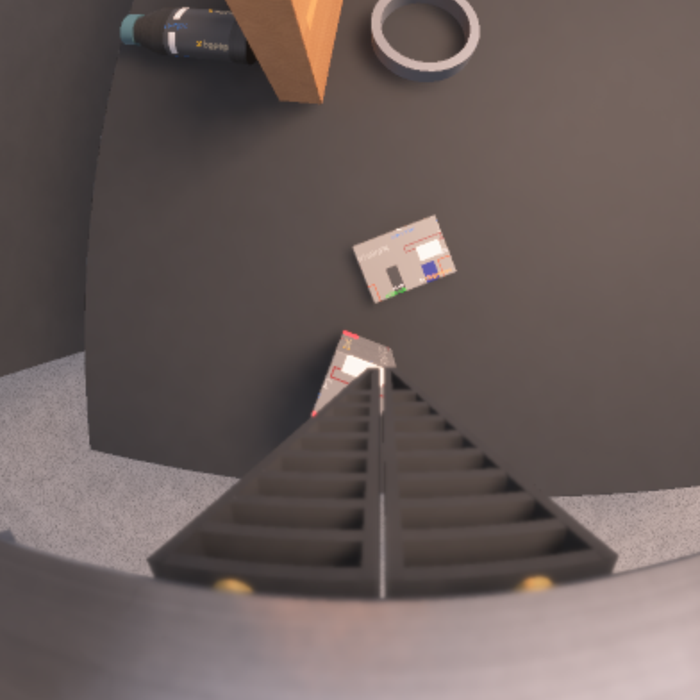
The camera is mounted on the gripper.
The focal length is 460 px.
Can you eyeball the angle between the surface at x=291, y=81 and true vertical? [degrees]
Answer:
0 deg.
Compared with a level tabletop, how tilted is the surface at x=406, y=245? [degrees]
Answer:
0 deg.
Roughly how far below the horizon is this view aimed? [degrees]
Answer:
80 deg.
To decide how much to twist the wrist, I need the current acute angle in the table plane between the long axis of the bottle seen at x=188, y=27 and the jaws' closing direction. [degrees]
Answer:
15 deg.
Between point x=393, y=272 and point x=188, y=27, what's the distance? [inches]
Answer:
10.6 inches.
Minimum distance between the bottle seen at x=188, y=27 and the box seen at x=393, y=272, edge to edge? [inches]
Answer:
7.1 inches.
